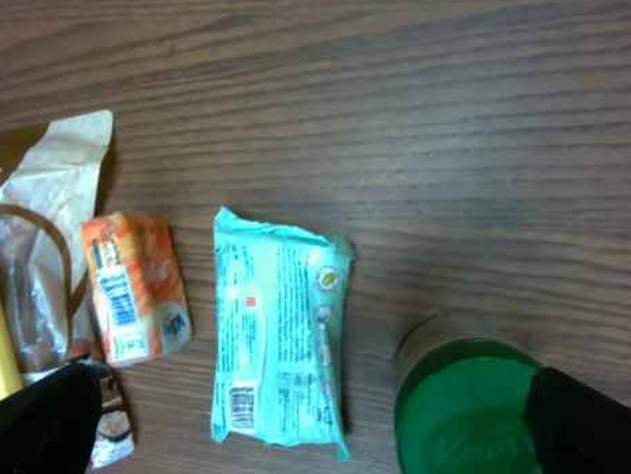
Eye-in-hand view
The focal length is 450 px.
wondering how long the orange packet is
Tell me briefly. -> That's around 7.3 centimetres.
